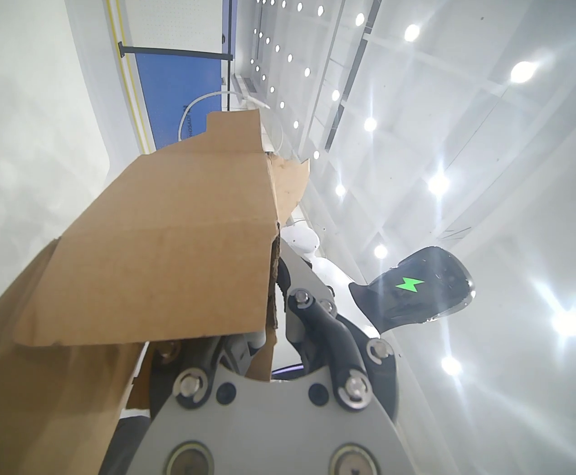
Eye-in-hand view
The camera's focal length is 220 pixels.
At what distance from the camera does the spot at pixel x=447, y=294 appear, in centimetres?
49.0
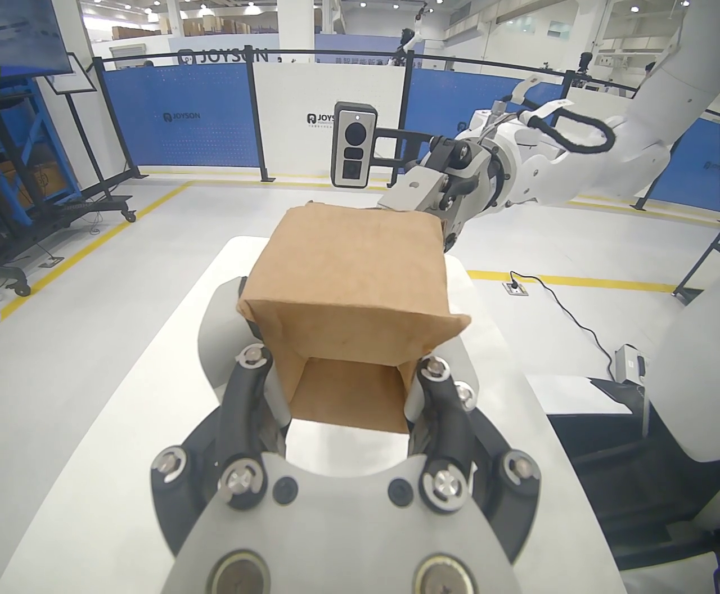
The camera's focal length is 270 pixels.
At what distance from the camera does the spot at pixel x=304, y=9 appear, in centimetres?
311.2
